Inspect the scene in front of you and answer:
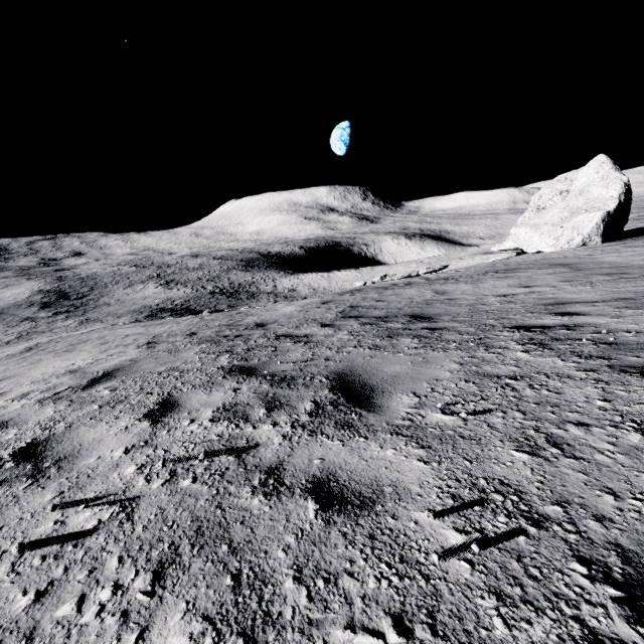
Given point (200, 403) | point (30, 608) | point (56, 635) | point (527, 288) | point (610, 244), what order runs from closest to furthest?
point (56, 635), point (30, 608), point (200, 403), point (527, 288), point (610, 244)

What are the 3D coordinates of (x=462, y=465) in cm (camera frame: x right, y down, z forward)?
(78, 79, 178)

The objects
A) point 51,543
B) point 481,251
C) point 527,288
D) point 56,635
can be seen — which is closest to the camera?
point 56,635

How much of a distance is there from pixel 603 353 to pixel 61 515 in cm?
441

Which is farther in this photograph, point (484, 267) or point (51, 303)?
point (51, 303)

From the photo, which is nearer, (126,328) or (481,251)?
(126,328)

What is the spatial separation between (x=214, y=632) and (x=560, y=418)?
2.21 meters

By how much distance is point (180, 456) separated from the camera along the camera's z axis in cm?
232

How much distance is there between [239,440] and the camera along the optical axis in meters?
2.43

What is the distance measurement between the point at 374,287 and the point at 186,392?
13179mm

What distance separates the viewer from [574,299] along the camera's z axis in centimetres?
620

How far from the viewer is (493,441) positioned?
1.95 m

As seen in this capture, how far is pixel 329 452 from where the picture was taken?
209cm

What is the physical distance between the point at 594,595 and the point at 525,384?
69.6 inches

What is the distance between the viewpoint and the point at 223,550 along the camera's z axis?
145cm

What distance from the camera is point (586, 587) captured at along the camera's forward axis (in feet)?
3.57

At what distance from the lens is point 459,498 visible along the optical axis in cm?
155

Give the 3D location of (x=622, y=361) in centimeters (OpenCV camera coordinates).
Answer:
(259, 34, 278)

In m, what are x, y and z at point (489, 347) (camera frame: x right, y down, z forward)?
(2.00, 0.31, 3.85)

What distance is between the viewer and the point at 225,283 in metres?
65.2

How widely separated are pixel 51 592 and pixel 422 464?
1820 mm

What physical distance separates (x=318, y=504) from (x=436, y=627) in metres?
0.73

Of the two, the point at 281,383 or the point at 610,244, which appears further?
the point at 610,244
